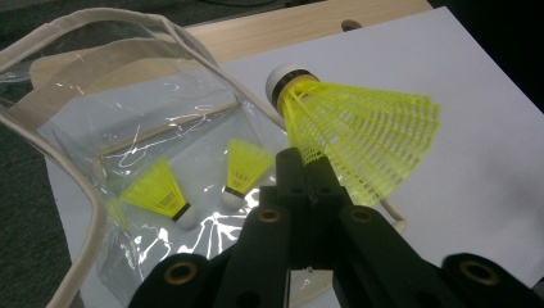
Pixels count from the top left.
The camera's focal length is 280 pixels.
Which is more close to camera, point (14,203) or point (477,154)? Point (477,154)
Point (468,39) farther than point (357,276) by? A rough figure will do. About 530 mm
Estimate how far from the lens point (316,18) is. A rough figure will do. About 550 mm
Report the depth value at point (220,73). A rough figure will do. About 197 mm
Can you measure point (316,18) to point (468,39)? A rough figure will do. About 338 mm
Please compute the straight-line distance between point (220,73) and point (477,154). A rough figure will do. About 477 mm
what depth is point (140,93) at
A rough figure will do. About 380 mm
